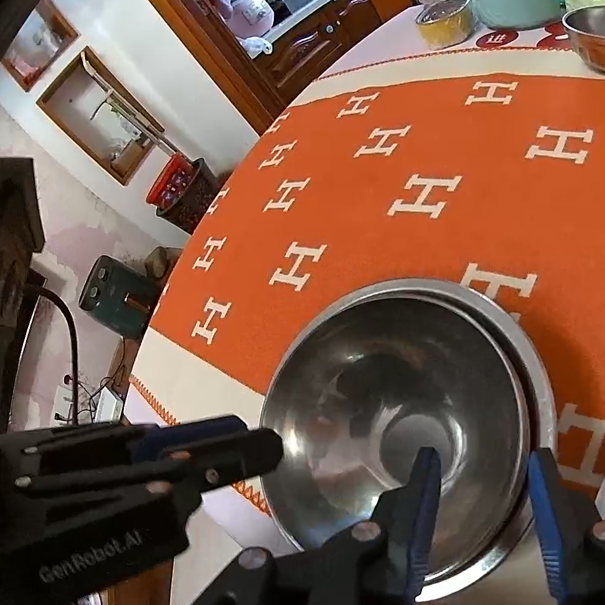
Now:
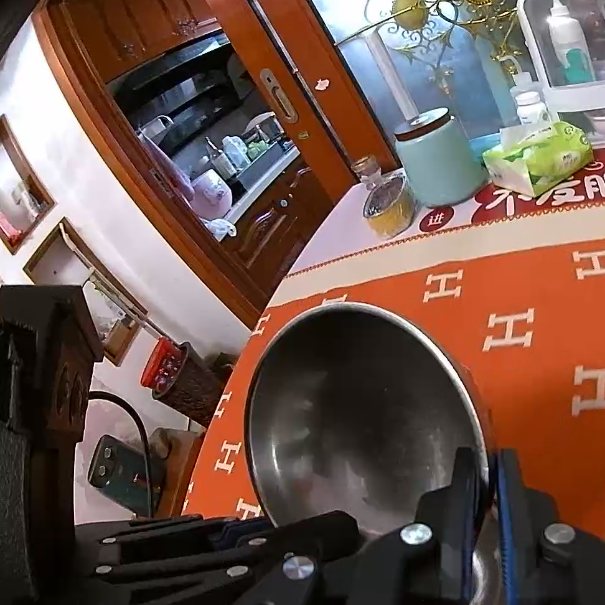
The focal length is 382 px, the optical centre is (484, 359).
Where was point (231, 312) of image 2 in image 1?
[252, 129]
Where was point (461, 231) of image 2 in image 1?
[523, 50]
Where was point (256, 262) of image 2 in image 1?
[288, 82]
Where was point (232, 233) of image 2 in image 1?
[267, 51]
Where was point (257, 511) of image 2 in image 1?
[224, 311]
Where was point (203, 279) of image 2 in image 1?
[228, 95]
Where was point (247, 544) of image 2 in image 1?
on the gripper
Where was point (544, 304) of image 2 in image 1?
out of view
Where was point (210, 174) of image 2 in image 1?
out of view
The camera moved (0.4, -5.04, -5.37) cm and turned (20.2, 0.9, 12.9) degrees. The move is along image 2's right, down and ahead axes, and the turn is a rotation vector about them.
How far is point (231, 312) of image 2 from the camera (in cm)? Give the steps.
Match in image 1: (252, 129)
Lens distortion: too large to triangulate
Estimated depth ≈ 121.0 cm
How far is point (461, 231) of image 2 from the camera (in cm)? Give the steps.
Match in image 1: (523, 50)
Lens distortion: too large to triangulate
Estimated depth ≈ 49.6 cm
